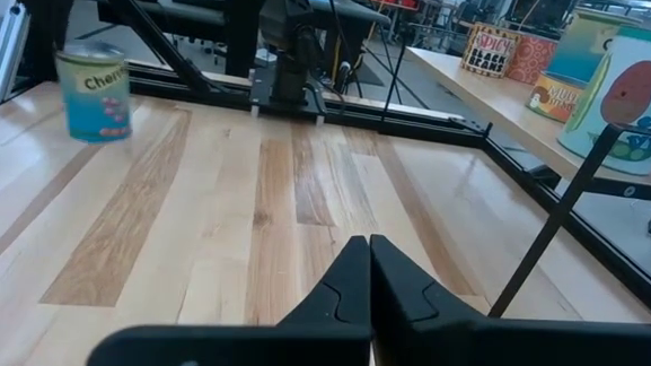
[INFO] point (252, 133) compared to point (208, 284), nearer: point (208, 284)
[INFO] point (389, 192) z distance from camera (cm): 46.3
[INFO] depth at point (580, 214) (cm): 48.4
